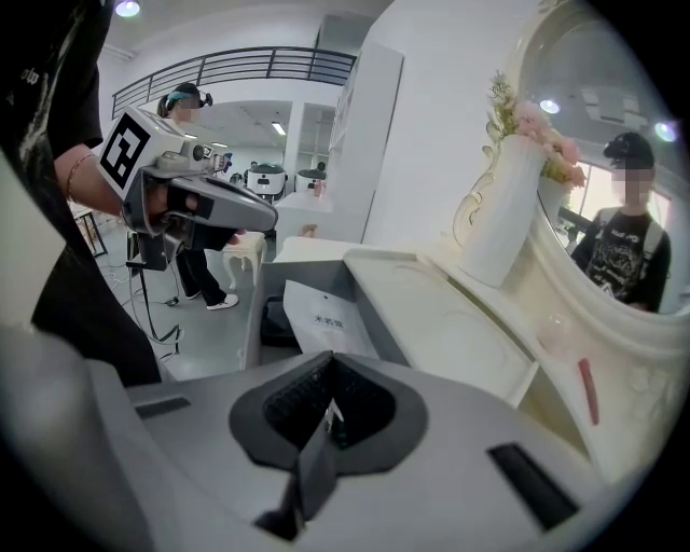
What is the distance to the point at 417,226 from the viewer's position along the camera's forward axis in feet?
1.681

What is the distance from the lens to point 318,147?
2.702 metres

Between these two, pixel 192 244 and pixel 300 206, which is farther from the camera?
pixel 300 206

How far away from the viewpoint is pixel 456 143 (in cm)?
31.6

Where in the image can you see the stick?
[588,389]

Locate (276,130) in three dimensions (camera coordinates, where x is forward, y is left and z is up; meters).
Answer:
(2.641, 1.315, 3.066)

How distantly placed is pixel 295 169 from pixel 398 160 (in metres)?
2.553

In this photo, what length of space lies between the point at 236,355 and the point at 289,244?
2.682 feet

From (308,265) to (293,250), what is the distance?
186 millimetres

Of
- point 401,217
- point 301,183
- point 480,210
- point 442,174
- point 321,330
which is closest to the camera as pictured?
point 321,330

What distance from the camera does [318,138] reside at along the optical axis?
260.0cm

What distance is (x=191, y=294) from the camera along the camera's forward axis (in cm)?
106.3

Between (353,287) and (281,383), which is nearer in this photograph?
(281,383)

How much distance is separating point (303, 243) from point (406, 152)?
0.610m

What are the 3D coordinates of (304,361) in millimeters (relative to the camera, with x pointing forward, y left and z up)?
(92, 21, -53)

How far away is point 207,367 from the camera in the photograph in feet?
2.309

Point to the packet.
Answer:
[322, 318]

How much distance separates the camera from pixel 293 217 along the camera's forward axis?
96.1 cm

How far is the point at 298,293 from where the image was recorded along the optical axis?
0.189 metres
